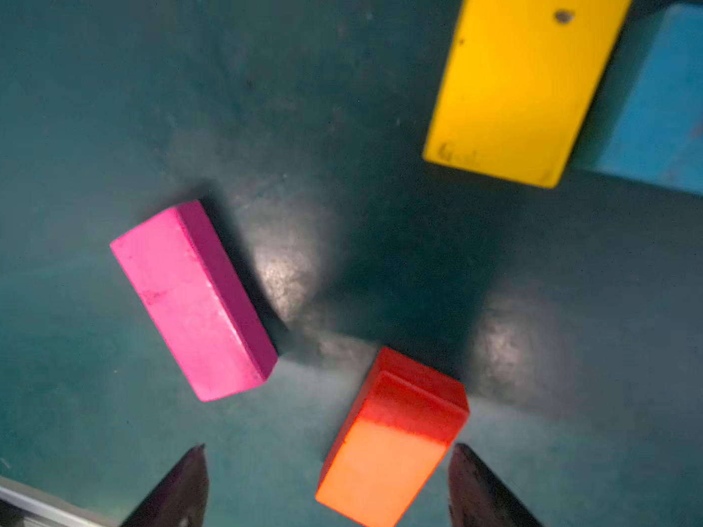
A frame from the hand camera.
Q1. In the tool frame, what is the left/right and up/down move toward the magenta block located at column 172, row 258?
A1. left 4.6 centimetres, up 4.9 centimetres

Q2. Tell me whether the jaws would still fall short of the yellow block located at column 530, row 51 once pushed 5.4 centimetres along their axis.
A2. no

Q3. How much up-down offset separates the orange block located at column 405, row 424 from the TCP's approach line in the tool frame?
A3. up 0.4 centimetres

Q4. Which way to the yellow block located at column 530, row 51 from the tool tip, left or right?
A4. right

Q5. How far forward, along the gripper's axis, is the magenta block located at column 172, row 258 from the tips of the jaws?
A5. roughly 3.4 centimetres

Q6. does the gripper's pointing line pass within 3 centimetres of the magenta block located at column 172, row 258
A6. no

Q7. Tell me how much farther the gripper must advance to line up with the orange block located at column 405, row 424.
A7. roughly 1.4 centimetres

